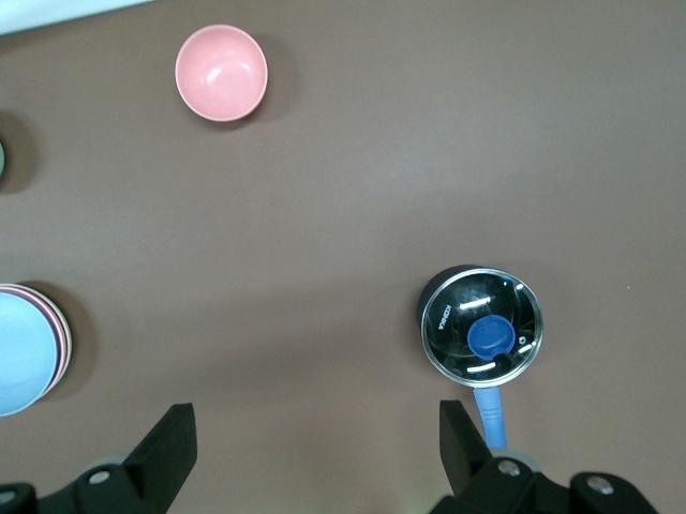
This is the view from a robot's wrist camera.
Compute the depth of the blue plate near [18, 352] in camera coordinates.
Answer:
66.4 cm
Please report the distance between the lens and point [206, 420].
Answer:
70.9 cm
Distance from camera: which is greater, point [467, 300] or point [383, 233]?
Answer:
Point [383, 233]
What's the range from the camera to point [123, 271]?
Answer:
69.0 cm
